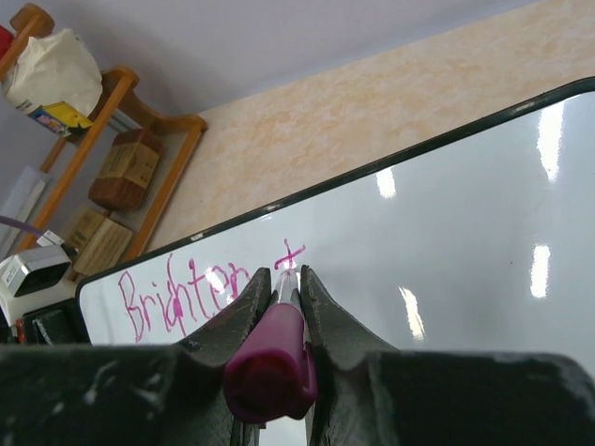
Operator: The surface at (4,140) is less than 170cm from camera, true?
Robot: Yes
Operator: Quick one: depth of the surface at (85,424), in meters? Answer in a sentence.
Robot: From where the picture was taken, the surface at (85,424) is about 0.030m away.
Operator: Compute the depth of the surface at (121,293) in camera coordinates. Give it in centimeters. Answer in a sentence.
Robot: Along the camera's viewing axis, the surface at (121,293) is 30.6cm out.
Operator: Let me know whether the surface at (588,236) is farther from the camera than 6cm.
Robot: Yes
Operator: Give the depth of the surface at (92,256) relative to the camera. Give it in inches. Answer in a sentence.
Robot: The camera is separated from the surface at (92,256) by 23.8in.
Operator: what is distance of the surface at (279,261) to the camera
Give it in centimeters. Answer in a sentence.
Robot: The camera is separated from the surface at (279,261) by 22.6cm.
